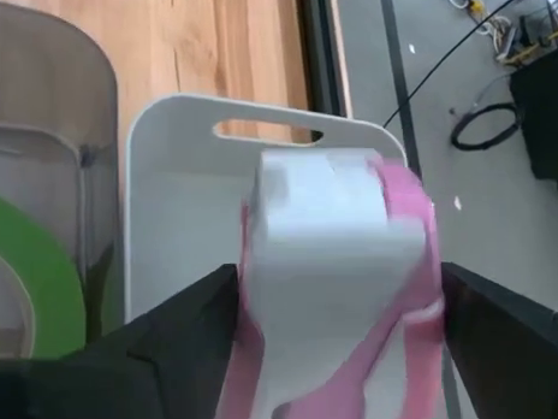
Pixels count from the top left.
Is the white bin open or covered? The white bin is open at the top.
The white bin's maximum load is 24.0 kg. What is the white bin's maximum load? The white bin's maximum load is 24.0 kg.
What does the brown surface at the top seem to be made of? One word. Wood
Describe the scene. A blurry white and pink shape sits between dark gripper parts, above a white bin with a handle slot. To the left is a see-through container with a green ring-shaped item, and a wooden surface lies behind. On the right is a grey floor with some cables.
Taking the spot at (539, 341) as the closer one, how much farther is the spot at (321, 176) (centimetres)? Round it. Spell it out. Three centimetres
